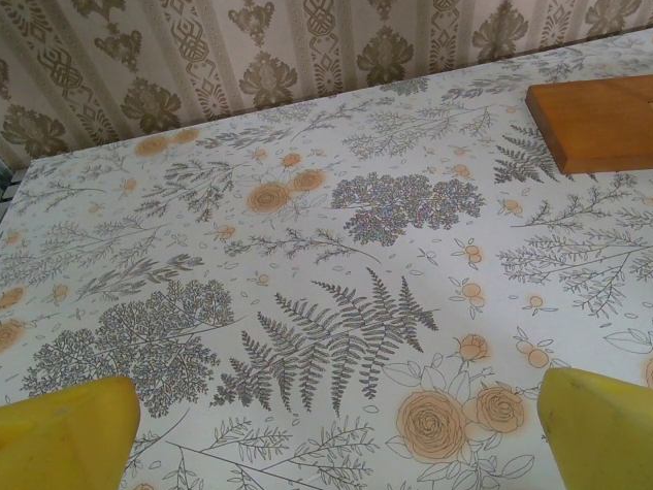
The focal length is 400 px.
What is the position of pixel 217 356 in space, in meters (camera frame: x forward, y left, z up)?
(0.281, 0.077, -0.078)

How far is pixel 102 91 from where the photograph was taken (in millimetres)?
455

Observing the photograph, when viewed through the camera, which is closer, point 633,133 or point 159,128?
point 633,133

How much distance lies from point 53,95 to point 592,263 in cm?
55.6

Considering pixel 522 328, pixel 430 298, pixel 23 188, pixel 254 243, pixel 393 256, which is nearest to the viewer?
pixel 522 328

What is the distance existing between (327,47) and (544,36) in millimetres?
271

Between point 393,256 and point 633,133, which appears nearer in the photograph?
point 393,256

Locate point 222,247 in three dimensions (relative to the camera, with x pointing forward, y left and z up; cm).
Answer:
(34.8, 9.0, -0.2)

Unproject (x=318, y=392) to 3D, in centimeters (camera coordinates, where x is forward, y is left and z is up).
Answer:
(25.6, 0.5, -9.4)

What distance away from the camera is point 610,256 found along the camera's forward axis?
0.952 feet

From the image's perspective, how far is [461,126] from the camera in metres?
0.41

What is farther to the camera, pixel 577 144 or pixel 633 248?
pixel 577 144

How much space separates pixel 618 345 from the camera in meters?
0.25

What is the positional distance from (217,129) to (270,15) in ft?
0.45

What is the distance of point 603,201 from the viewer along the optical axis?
32.4cm

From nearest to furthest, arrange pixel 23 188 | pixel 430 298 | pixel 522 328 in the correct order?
1. pixel 522 328
2. pixel 430 298
3. pixel 23 188

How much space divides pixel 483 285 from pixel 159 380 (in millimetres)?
237

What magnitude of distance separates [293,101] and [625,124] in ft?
1.15

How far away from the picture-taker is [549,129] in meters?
0.37

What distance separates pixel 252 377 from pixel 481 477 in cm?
14.9

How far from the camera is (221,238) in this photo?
35.4 centimetres

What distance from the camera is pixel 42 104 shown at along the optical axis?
455mm

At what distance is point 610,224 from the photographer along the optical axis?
0.31 meters
